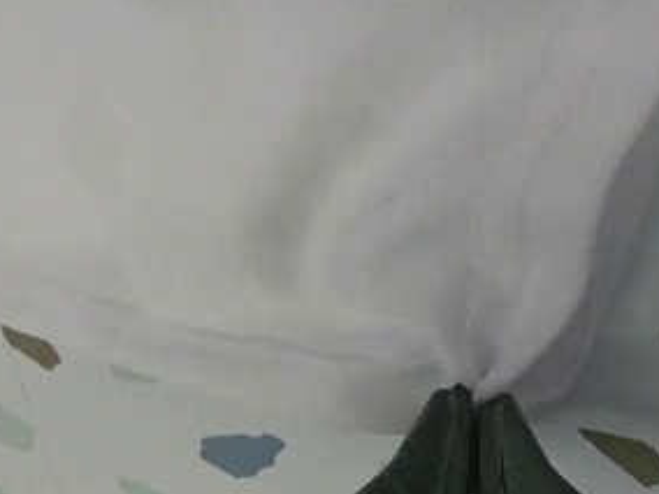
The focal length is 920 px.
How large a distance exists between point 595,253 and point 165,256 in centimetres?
7.6

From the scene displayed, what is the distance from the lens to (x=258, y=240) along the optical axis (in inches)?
6.28

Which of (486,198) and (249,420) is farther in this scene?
(249,420)

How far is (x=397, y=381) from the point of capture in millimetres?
162

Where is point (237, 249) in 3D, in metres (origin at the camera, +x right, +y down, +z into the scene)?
(-0.015, 0.001, 0.162)

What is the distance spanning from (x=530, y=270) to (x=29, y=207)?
3.67 inches

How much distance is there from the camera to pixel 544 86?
0.130 m

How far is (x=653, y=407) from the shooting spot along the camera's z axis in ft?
0.481

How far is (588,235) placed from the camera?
13.6 centimetres

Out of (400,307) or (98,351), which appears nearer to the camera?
(400,307)

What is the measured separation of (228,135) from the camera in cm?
15.3

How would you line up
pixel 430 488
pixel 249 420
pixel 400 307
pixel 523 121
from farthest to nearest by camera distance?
pixel 249 420
pixel 400 307
pixel 523 121
pixel 430 488

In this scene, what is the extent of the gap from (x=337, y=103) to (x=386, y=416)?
59mm

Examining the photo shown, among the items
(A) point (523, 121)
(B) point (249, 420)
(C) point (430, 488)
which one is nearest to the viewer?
(C) point (430, 488)

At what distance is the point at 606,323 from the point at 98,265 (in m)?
0.093

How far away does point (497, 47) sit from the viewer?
0.130 meters

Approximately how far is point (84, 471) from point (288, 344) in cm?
6.8

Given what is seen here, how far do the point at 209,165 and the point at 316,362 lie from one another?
40mm

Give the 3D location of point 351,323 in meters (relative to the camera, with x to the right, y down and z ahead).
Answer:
(0.004, 0.013, 0.159)

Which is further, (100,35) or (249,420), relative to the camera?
(249,420)

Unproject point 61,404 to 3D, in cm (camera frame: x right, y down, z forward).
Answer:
(-5.5, 3.3, 19.9)

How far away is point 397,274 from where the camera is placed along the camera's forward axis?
15.1 centimetres

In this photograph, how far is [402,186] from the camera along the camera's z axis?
14.4cm
